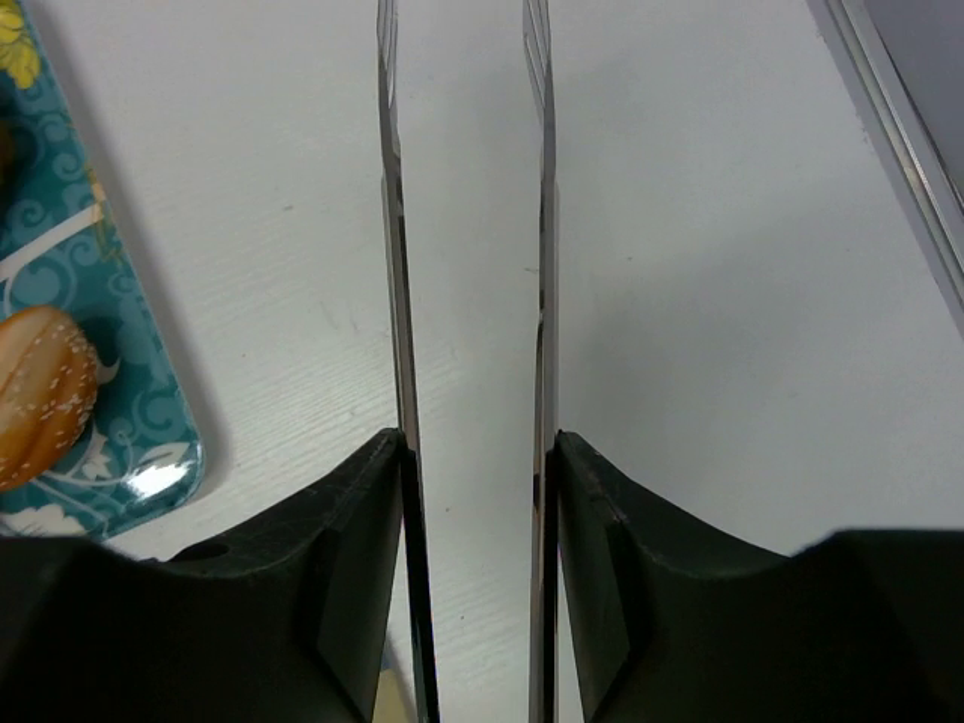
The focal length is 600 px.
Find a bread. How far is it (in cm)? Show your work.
Pixel: (48, 360)
Edge pixels: (48, 306), (48, 467)
Span in the image = 467 - 306 = 161 px
Physical span ≈ 6.8 cm
Depth = focal length · physical span / span in the image = 600 · 6.8 / 161 = 25.3 cm
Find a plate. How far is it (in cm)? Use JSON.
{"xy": [136, 466], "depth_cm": 27.5}
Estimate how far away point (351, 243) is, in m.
0.282
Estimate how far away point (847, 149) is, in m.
0.286
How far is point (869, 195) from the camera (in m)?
0.285
